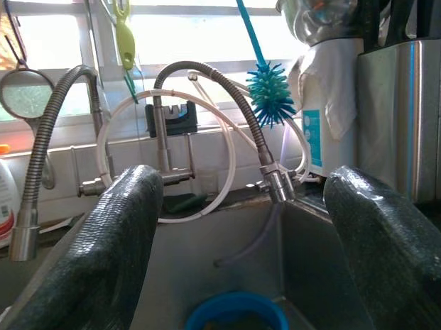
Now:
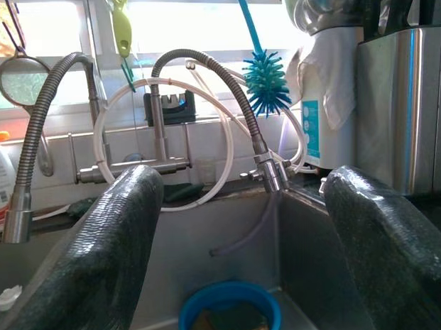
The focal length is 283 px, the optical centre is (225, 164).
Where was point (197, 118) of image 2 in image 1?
[198, 129]
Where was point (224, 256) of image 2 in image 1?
[228, 267]
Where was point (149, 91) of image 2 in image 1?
[151, 102]
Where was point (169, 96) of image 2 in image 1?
[171, 107]
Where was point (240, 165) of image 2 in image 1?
[242, 175]
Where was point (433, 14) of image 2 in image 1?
[431, 27]
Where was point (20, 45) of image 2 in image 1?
[21, 57]
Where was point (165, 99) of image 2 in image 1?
[167, 109]
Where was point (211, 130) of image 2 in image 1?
[213, 140]
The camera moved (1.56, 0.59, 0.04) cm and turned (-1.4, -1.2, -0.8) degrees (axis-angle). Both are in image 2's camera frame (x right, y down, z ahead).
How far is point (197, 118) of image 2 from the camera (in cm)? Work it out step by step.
Same point in image 1: (198, 129)
Lens distortion: small
Corrected for the turn = (198, 129) rotated by (1.4, 1.2, 0.8) degrees = (204, 122)
Shift in x = 204 - 197 = 7 px, too small to triangulate
Depth ≈ 52.4 cm
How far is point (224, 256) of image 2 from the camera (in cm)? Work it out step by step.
Same point in image 1: (228, 267)
Lens distortion: small
Corrected for the turn = (228, 267) rotated by (1.4, 1.2, 0.8) degrees = (233, 259)
Shift in x = 233 - 224 = 9 px, too small to triangulate
Depth ≈ 51.3 cm
